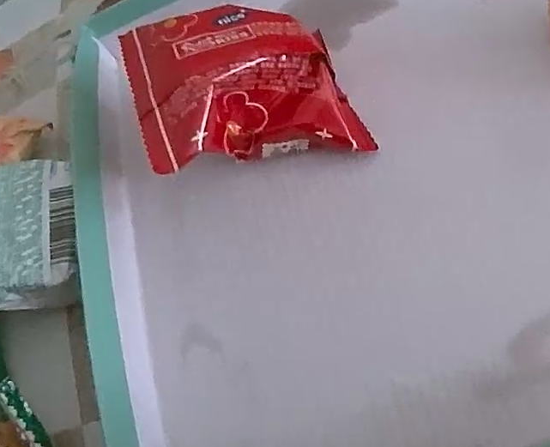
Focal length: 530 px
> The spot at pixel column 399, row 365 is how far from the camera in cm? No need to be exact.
16 cm
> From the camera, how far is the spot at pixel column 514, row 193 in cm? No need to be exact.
17 cm
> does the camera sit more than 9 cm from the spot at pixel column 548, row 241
yep
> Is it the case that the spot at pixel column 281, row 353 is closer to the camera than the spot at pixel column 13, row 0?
yep
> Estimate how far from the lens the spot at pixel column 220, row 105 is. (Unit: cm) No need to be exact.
17 cm
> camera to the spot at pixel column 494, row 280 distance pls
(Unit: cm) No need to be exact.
16 cm
